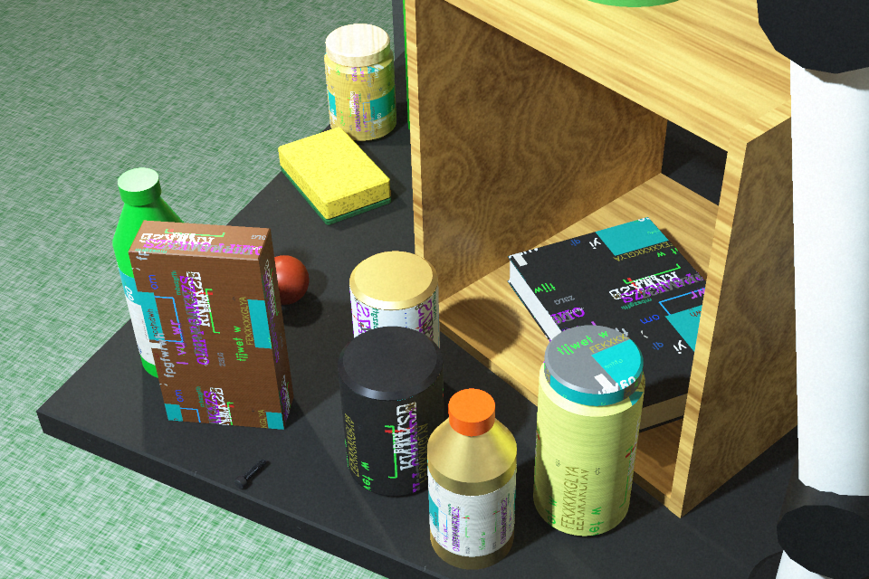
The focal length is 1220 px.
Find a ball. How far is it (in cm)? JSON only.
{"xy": [291, 279], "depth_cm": 103.8}
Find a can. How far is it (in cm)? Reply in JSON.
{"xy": [390, 407], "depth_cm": 83.5}
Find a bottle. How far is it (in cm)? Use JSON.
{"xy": [472, 483], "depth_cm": 79.1}
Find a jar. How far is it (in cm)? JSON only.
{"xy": [587, 429], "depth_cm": 79.2}
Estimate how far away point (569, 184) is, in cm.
108.9
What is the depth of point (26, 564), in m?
1.86
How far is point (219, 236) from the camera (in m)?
0.86
